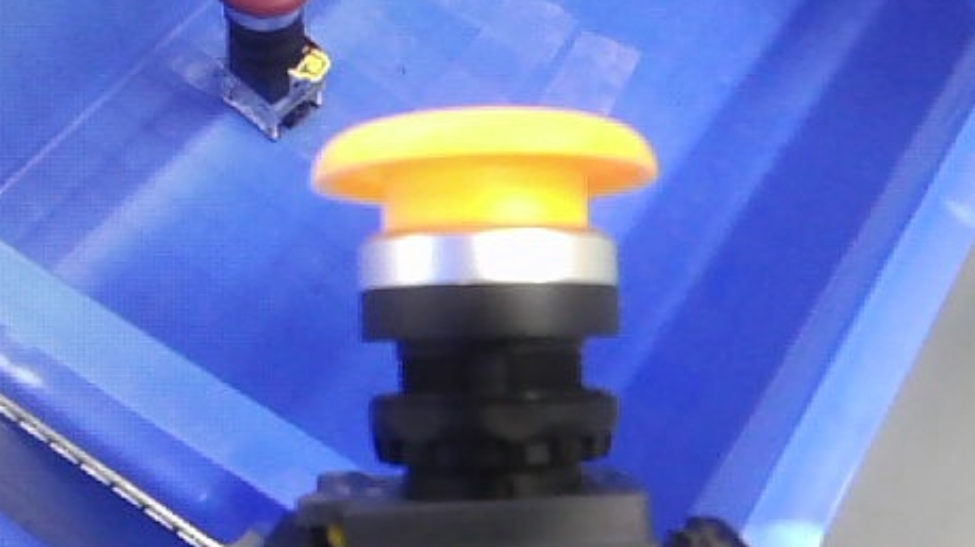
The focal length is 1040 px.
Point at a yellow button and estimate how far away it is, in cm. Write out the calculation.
Pixel: (460, 169)
Edges: (313, 173), (656, 165)
Size in the image = √((656 - 313)² + (173 - 165)²) = 343 px
True size ≈ 3.9 cm
Distance = focal length × true size / size in the image = 1040 × 3.9 / 343 = 11.8 cm
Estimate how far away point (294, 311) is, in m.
0.400
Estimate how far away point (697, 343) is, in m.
0.418
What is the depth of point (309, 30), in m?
0.471
